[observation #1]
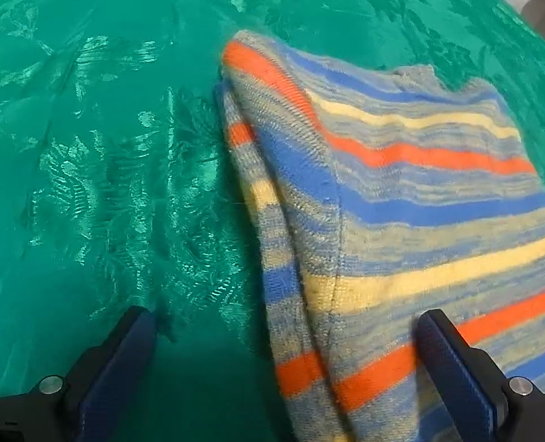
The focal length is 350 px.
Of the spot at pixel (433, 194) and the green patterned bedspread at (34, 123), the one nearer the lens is the green patterned bedspread at (34, 123).
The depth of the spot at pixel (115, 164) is 10.6 cm.
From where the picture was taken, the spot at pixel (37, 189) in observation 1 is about 9.3 cm away.
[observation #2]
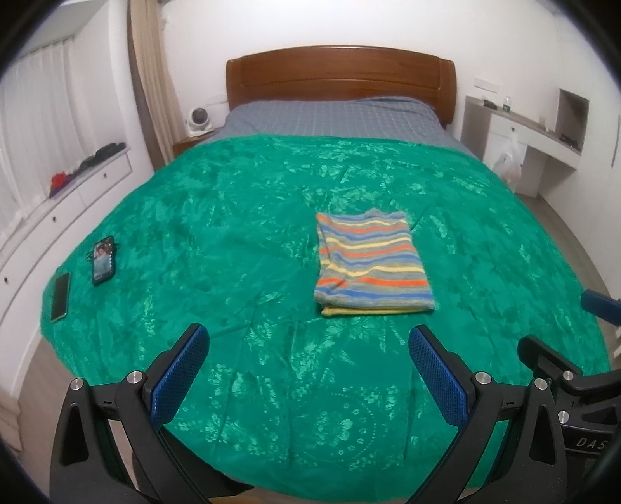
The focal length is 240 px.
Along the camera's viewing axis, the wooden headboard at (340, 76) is 134.1 cm out.
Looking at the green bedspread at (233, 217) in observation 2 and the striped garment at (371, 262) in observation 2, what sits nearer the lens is the striped garment.
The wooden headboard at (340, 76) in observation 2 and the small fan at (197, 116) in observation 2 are 125.2 cm apart.
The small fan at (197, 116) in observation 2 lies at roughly 166.4 cm from the camera.
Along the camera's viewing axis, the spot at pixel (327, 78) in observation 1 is 14.0 cm out.
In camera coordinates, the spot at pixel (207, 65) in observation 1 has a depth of 13.7 cm.
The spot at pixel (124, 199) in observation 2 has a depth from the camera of 72.6 cm.
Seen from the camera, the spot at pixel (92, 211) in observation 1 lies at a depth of 9.7 cm.
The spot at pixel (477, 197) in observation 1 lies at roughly 13.7 cm from the camera.
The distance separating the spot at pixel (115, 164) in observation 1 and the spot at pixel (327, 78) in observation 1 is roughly 9.3 cm.
